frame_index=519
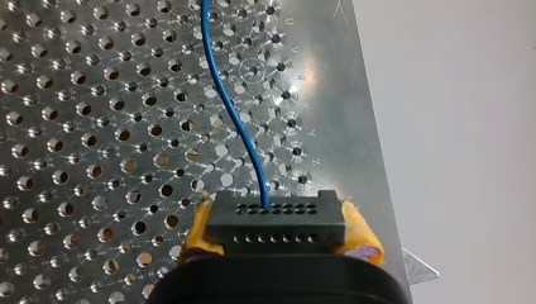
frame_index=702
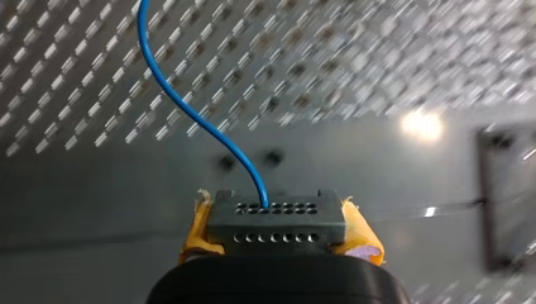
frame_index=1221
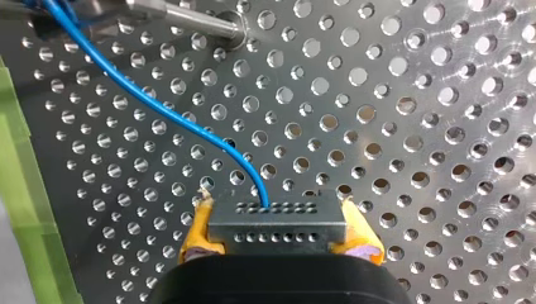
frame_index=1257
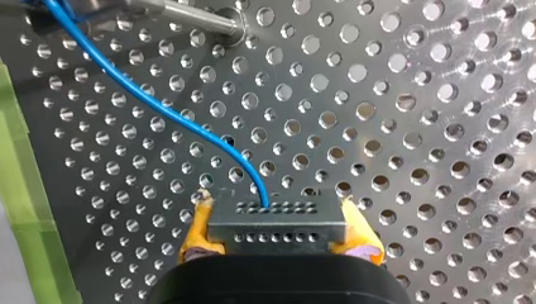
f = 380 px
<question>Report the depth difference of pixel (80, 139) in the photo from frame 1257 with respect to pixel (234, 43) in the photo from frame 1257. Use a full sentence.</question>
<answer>The distance from the camera to pixel (80, 139) in the photo from frame 1257 exceeds that to pixel (234, 43) in the photo from frame 1257 by 1.5 inches.</answer>
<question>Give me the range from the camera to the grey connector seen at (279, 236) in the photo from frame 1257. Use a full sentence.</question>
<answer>The estimated depth of the grey connector seen at (279, 236) in the photo from frame 1257 from the camera is 4.3 inches.</answer>
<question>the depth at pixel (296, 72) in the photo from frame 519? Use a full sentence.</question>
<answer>The camera is separated from pixel (296, 72) in the photo from frame 519 by 10.5 inches.</answer>
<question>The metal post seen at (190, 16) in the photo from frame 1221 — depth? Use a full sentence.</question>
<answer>The z-distance from the camera to the metal post seen at (190, 16) in the photo from frame 1221 is 5.9 inches.</answer>
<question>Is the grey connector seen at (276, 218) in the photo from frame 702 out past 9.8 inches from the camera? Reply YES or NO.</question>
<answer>NO.</answer>
